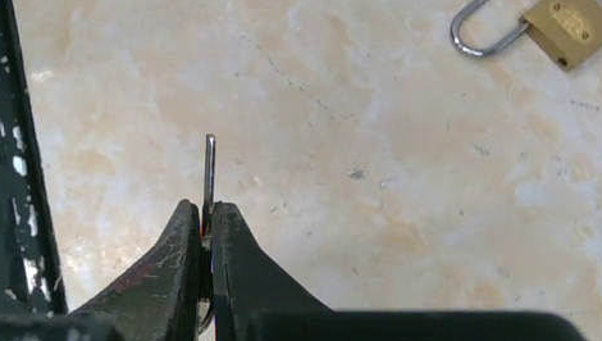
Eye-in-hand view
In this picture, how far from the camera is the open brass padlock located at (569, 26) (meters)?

Approximately 0.296 meters.

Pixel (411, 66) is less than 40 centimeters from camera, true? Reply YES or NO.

YES.

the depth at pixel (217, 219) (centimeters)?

Approximately 12.5 centimeters.

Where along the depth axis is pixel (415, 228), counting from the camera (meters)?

Approximately 0.292 meters.

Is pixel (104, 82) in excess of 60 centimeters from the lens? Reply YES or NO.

NO.

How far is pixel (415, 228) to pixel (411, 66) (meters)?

Approximately 0.085 meters.

